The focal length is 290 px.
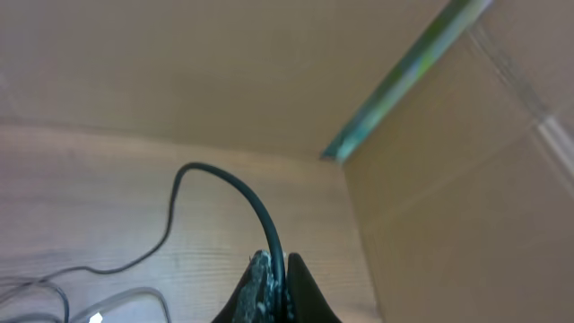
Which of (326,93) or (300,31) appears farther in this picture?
(326,93)

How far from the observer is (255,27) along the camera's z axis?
474 millimetres

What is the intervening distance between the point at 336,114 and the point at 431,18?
0.861ft

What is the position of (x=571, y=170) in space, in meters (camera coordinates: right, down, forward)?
(0.347, 0.013, 0.349)

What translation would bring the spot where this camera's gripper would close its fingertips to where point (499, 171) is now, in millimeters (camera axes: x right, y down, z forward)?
(317, -17, 331)

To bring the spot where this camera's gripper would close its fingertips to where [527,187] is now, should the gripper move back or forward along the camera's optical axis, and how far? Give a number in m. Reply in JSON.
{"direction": "forward", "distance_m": 0.294}

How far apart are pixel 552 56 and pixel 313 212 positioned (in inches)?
19.68

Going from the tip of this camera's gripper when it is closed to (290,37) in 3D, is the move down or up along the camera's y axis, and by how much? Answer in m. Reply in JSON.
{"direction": "up", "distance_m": 0.244}

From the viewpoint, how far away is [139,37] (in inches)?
18.31

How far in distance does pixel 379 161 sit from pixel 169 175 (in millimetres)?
473

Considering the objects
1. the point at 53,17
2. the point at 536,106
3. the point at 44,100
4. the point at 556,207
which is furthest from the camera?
the point at 44,100

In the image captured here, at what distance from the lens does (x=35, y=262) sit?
46.2cm

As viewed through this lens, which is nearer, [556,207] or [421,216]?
[556,207]

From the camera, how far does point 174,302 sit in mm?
497

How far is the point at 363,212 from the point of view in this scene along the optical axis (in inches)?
27.98

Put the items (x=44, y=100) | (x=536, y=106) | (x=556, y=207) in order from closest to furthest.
(x=556, y=207)
(x=536, y=106)
(x=44, y=100)

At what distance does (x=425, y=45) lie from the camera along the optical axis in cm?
53.8

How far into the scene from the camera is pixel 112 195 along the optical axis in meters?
0.561

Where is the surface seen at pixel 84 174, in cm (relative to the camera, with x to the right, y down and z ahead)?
(-39.0, 2.8, 56.3)

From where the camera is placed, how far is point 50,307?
17.29 inches

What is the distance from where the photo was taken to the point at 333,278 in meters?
0.621

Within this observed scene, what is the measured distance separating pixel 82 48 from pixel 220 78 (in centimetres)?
22.5

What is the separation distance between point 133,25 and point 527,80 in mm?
585

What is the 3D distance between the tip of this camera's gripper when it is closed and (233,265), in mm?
511

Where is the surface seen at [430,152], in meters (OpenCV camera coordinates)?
(0.275, -0.015, 0.547)

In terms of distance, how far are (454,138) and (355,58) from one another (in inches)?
8.93

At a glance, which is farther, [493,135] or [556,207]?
[493,135]
